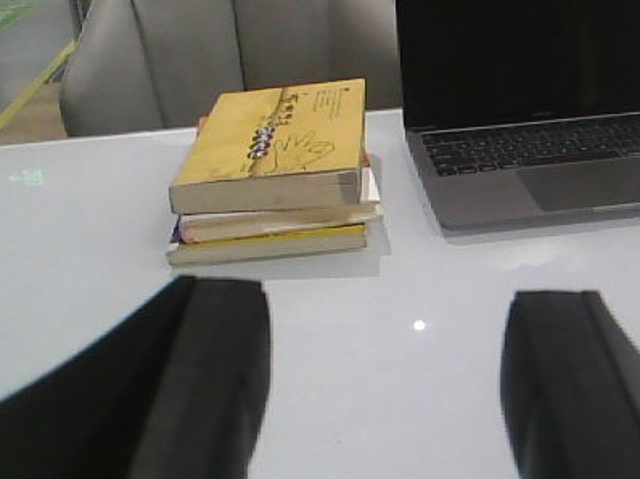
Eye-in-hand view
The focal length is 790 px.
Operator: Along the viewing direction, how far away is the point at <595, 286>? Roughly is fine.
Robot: 548 mm.
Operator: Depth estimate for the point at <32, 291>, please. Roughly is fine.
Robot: 616 mm.
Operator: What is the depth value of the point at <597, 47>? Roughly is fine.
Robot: 778 mm.
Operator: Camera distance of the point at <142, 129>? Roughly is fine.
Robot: 1076 mm.
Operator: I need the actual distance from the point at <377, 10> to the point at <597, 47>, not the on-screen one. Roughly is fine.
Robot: 369 mm.
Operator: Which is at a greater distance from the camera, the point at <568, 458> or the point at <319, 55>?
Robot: The point at <319, 55>.
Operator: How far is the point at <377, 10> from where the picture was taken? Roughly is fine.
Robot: 1060 mm.
